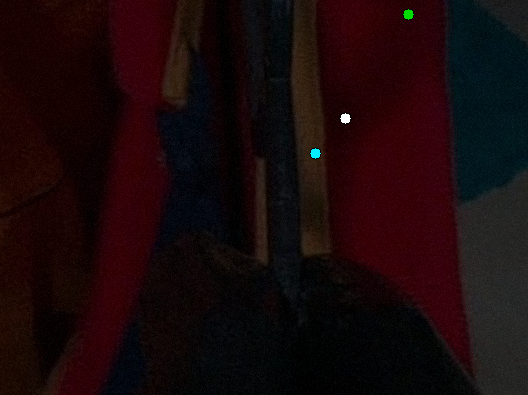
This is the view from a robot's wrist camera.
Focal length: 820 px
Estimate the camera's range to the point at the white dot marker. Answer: About 0.146 m.
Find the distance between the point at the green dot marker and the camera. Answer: About 0.146 m.
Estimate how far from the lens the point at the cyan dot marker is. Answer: About 0.133 m.
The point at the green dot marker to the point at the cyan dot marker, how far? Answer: About 0.033 m.
